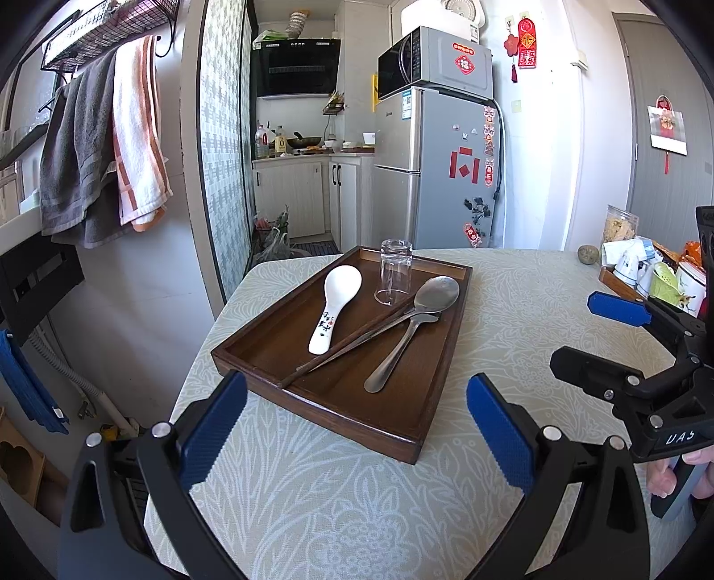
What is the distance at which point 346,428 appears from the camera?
0.535 ft

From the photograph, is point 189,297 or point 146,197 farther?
point 189,297

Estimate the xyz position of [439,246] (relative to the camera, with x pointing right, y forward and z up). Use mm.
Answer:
(327, 1015, 190)

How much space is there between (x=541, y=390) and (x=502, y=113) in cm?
113.3

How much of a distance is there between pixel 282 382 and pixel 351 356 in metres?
0.07

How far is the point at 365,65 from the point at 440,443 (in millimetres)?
2341

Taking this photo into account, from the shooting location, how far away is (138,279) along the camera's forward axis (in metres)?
0.56

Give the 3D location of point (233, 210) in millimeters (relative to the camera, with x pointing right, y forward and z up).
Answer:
(-605, 1224, 423)

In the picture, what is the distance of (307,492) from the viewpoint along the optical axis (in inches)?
5.35

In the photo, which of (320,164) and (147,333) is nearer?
(147,333)

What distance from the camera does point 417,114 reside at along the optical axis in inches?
29.52

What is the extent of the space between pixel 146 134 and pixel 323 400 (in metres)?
0.53

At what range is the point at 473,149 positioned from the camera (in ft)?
2.78

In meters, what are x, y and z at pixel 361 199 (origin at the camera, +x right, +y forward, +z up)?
(0.032, 1.298, 0.473)

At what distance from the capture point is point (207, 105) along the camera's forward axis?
27.66 inches

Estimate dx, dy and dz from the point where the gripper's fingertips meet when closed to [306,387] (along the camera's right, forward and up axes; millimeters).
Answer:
(-37, 73, -37)

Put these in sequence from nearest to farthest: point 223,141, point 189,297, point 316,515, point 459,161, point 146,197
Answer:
point 316,515, point 146,197, point 189,297, point 459,161, point 223,141

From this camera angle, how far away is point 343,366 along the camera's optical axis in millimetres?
225

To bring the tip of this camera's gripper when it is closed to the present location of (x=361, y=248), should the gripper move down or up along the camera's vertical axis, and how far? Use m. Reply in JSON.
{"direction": "up", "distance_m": 0.107}

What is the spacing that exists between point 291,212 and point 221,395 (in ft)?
7.09

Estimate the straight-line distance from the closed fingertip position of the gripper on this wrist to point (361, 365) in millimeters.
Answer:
98

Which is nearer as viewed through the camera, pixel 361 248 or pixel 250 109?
pixel 361 248

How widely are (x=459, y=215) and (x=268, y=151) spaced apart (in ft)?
5.46

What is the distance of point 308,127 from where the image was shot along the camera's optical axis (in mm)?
2139

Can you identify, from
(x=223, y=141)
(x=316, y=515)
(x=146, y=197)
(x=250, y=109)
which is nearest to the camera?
(x=316, y=515)

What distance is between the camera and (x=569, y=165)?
27.90 inches

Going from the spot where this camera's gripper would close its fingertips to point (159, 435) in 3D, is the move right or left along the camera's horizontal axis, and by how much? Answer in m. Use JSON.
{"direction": "left", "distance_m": 0.057}
